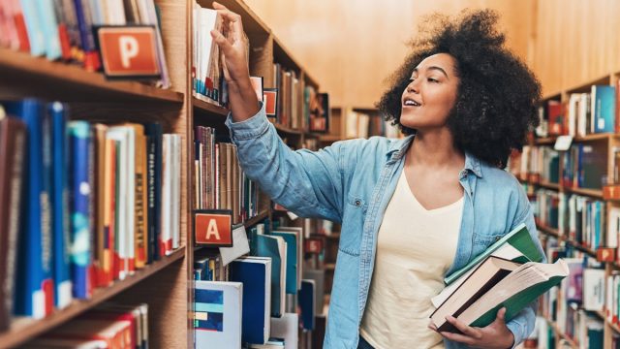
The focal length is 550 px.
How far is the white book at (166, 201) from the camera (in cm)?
111.0
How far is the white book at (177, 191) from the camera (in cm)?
117.2
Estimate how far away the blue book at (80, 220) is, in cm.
77.7
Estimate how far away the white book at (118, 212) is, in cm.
90.6
